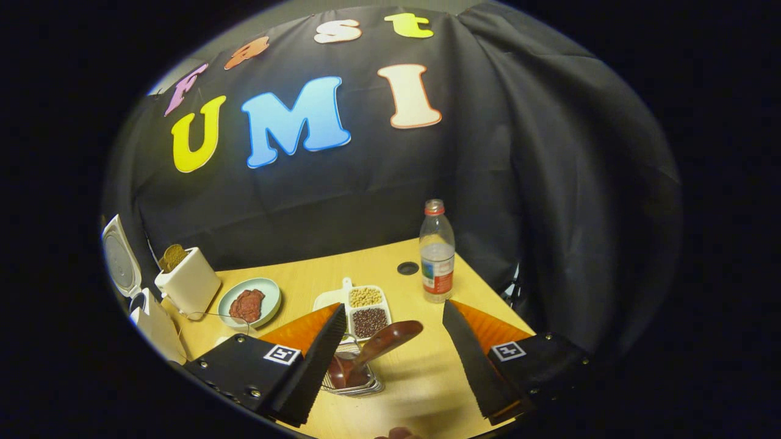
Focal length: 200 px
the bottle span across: 5.6 cm
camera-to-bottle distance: 30.1 cm
